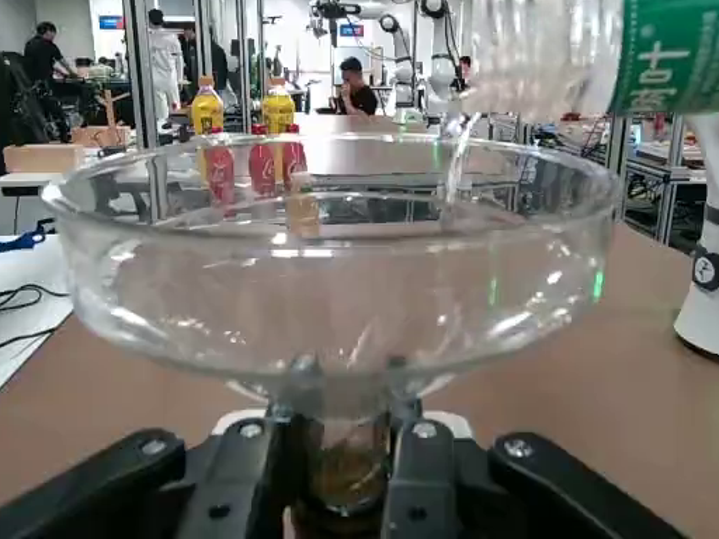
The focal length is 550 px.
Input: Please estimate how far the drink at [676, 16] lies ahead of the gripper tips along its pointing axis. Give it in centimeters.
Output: 8.0 cm or so.
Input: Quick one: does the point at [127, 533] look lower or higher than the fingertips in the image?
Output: The point at [127, 533] is lower in the image.
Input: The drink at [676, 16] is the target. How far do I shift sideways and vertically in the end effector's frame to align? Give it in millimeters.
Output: It's 125 mm right and 120 mm up.
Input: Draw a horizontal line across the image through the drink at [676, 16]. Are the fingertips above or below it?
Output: The fingertips appear below the drink at [676, 16] in the image.
